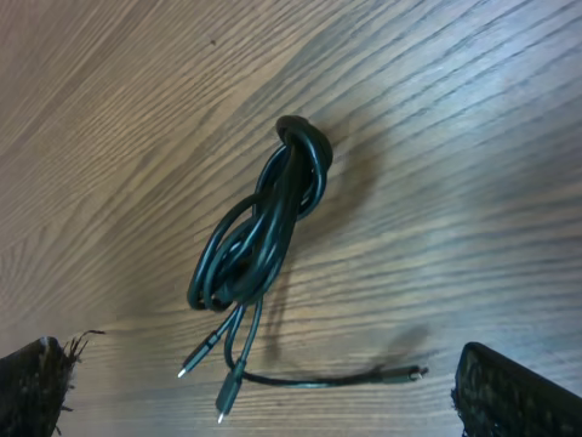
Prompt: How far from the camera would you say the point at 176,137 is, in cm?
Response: 28.7 centimetres

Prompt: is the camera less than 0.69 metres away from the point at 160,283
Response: yes

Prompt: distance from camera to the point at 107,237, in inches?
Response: 13.8 inches

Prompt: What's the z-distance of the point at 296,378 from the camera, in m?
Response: 0.284 metres

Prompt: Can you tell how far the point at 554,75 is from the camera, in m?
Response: 0.180 metres

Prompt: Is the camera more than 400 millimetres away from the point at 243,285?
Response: no

